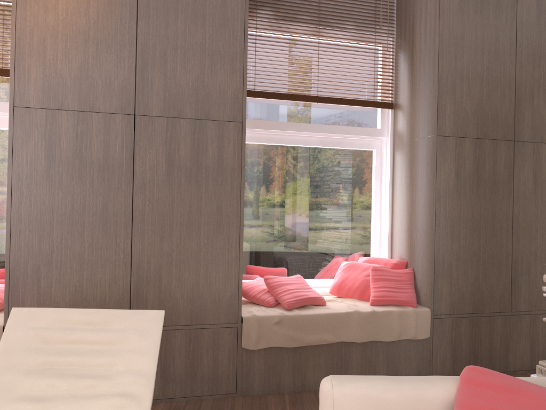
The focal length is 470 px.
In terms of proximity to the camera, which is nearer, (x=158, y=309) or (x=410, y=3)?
(x=158, y=309)

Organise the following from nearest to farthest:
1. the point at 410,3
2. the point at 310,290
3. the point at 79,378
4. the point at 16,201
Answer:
the point at 79,378 < the point at 16,201 < the point at 310,290 < the point at 410,3

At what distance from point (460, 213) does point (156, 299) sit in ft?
7.44

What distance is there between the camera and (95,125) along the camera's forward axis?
9.43 ft

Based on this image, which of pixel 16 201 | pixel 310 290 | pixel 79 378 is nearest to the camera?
pixel 79 378

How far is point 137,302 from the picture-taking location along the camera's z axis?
2.94 m

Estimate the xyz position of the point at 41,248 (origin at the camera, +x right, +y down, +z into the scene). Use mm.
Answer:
(-1371, 257, 2799)

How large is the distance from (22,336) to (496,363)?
3.26 m

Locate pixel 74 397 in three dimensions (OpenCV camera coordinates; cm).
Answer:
(-83, 80, 198)

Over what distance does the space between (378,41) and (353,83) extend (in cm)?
47

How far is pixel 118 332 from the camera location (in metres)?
2.13

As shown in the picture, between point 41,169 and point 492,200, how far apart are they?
3.15 m

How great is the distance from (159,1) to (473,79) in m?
2.33

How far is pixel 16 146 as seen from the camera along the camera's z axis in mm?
2764

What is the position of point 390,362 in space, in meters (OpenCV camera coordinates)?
(0.84, 1.12, 3.38)

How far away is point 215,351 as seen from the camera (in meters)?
3.06

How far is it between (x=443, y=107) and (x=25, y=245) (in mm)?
2961

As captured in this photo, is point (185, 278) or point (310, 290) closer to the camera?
point (185, 278)

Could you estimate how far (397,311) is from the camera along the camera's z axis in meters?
3.38

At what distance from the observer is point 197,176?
3.03 meters

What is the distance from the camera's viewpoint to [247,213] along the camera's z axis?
385 cm

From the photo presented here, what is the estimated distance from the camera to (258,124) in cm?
379

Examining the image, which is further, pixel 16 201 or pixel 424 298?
pixel 424 298
